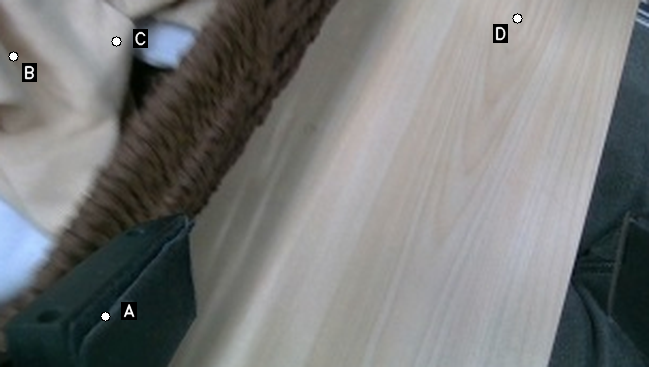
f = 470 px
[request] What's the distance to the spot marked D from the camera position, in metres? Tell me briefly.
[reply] Around 0.268 metres.
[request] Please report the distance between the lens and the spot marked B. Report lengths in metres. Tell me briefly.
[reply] 0.172 metres.
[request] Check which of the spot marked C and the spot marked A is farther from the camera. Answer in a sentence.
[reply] That would be the spot marked C.
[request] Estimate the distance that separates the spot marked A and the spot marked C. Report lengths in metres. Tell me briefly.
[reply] Roughly 0.155 metres in a straight line.
